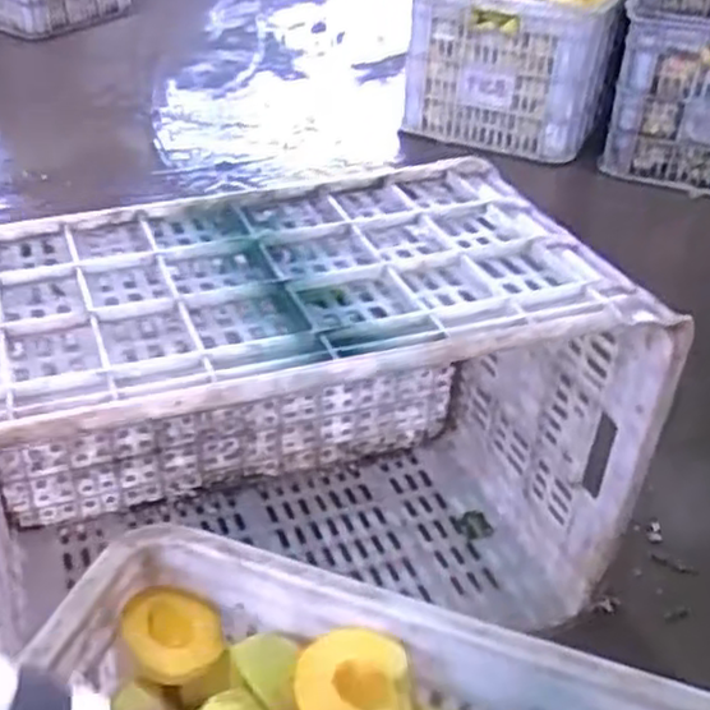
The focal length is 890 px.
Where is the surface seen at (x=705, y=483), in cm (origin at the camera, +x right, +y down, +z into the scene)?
(90.4, 33.8, 237.8)

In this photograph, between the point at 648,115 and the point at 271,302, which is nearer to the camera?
the point at 271,302

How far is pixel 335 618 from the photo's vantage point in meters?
0.529

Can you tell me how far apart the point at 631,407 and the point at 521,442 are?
7.36 inches

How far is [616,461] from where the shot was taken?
744 mm

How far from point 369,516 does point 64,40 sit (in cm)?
200.1

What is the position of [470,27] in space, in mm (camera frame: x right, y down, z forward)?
(203, -587, 1663)

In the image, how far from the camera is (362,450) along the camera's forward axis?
3.278 ft

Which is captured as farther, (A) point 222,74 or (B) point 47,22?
(B) point 47,22

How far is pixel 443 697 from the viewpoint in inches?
20.73

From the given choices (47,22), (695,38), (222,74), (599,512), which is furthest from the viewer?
(47,22)

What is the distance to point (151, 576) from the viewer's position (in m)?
0.543

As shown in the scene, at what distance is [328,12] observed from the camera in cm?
258.0

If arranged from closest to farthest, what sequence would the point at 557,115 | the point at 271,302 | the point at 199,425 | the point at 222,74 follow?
the point at 271,302
the point at 199,425
the point at 557,115
the point at 222,74

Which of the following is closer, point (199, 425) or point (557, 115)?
point (199, 425)

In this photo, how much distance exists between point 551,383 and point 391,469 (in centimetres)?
23.1

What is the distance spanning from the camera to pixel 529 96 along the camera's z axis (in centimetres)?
170.4

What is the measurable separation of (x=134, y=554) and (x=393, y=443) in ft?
1.688

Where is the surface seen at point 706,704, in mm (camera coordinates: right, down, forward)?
(183, 183, 472)

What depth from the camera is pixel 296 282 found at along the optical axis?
0.657 metres

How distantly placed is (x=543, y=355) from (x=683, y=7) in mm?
980

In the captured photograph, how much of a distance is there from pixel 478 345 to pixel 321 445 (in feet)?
1.354

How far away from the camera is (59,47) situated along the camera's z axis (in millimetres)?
2471
